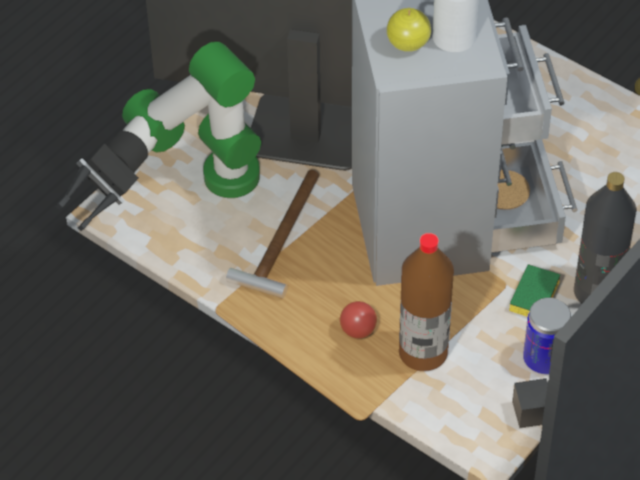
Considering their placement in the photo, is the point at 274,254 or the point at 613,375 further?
the point at 274,254

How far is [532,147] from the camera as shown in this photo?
366.7 cm

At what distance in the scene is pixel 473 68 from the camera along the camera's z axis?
320.6cm

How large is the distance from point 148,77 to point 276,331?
1682 millimetres

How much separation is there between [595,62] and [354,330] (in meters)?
1.839

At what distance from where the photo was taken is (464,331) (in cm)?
350.6

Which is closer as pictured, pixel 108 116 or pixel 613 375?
pixel 613 375

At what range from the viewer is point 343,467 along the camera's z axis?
14.094ft

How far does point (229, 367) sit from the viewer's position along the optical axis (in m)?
4.468

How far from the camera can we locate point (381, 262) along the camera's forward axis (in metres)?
3.518

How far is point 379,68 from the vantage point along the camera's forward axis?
126.32 inches

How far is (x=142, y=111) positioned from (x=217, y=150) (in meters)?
0.158

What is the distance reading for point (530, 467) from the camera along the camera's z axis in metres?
4.291

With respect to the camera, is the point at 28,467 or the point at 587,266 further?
the point at 28,467

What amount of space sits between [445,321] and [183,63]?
763mm

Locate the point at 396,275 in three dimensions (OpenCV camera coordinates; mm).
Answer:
(138, 64, 3554)

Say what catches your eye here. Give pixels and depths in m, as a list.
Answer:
- hammer (276, 245): 3.600 m

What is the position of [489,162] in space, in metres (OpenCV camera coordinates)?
(0.289, -0.132, 3.351)
